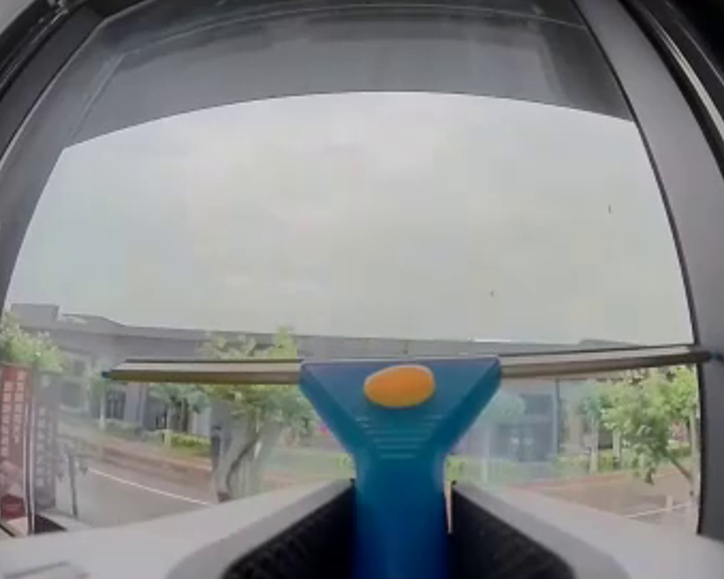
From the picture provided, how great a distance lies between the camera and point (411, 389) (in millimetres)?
112

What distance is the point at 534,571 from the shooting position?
0.048 m

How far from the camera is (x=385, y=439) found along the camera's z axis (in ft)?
0.327

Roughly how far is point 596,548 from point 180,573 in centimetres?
8.0

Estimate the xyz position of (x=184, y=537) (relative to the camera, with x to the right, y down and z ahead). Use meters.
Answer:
(-0.038, 0.049, 0.051)

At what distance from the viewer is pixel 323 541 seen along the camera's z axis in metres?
0.073

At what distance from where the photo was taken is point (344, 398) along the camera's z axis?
0.116 metres

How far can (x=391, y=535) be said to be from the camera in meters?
0.076

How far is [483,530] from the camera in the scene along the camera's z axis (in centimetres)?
6.7

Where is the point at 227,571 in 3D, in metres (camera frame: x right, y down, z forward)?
(-0.027, 0.050, 0.045)

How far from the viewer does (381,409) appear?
109mm

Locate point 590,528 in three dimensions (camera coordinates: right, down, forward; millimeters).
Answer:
(49, 51, 48)

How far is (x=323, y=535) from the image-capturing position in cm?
7.3
